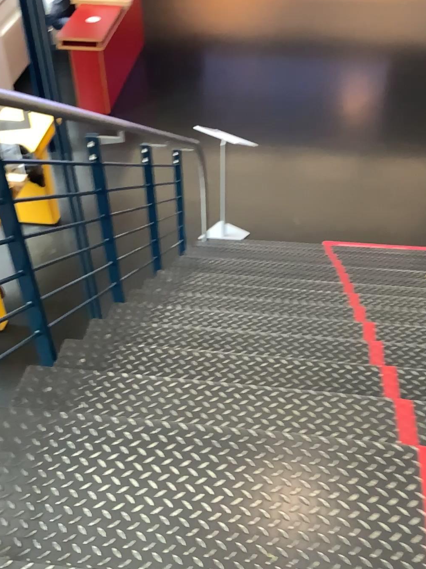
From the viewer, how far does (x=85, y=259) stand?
2.89 metres

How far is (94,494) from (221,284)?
228cm

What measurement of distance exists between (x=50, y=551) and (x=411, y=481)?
832 millimetres

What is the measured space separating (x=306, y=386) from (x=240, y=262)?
2.46 meters

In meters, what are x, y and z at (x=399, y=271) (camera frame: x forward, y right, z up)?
(4.60, 1.27, 0.08)

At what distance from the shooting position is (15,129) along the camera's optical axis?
1.95 metres

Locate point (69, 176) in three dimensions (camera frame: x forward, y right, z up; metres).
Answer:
(2.57, -0.54, 0.40)

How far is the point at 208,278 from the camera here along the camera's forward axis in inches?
154

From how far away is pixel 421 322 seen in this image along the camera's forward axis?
3.06 meters

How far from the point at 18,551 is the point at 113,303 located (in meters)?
1.85

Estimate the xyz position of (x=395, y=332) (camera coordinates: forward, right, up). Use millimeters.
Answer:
(2830, 771, -201)

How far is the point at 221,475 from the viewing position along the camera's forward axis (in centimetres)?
157

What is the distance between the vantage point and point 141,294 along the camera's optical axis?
3.47 m

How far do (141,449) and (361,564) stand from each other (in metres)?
0.59

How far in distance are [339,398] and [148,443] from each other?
63cm

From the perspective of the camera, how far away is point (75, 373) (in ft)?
7.24

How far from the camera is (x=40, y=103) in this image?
181 cm

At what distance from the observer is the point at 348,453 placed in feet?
5.48
